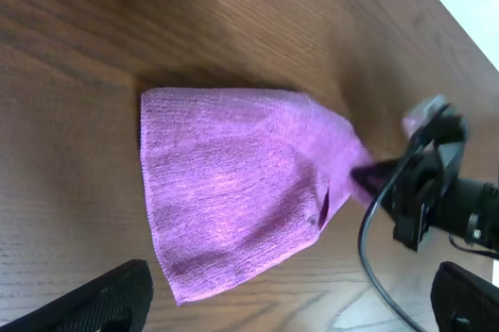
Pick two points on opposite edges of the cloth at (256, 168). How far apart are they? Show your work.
Actual size: about 17.7 cm
Edge pixels: (248, 88), (268, 267)
Size in the image = sqrt((268 - 248)^2 + (267 - 88)^2) = 180 px
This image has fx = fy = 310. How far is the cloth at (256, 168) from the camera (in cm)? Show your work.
Distance from the camera = focal length * actual size / size in the image = 310 * 17.7 / 180 = 30.5 cm
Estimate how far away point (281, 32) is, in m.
0.331
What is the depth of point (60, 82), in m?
0.202
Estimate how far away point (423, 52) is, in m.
0.564
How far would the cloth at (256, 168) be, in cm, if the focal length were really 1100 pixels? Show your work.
Distance from the camera = focal length * actual size / size in the image = 1100 * 17.7 / 180 = 108.2 cm
